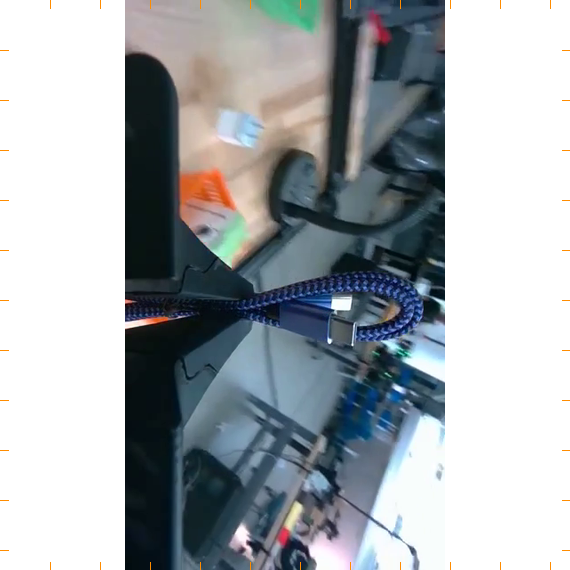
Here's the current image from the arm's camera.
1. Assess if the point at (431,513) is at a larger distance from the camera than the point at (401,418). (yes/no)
no
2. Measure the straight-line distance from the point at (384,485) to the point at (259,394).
2.92 metres
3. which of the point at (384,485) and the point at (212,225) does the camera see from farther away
the point at (384,485)
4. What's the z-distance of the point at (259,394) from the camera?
2.99 metres
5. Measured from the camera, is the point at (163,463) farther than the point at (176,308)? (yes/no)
no
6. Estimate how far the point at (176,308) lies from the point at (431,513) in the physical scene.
5.45 metres
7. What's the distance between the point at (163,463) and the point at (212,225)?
0.27 metres
